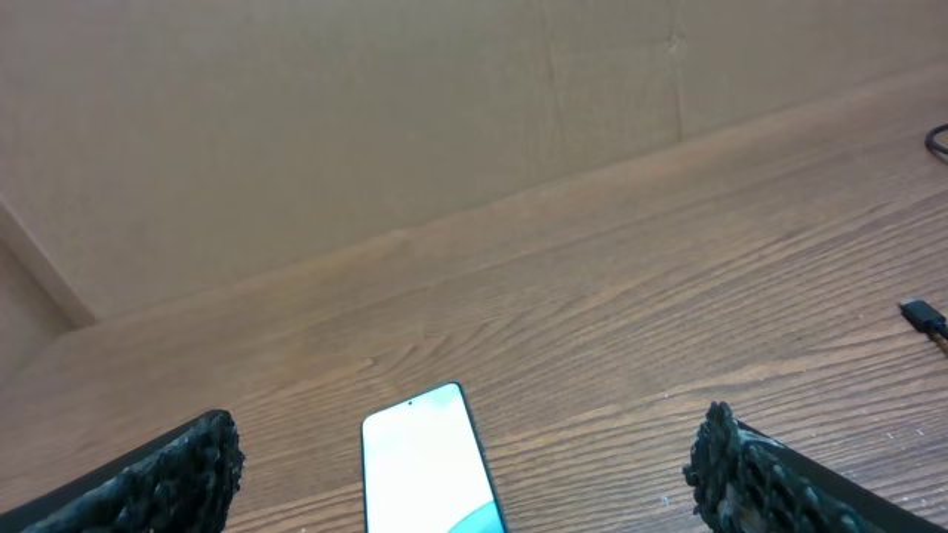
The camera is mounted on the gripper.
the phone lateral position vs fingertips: Left: 28 mm
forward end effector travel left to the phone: 126 mm
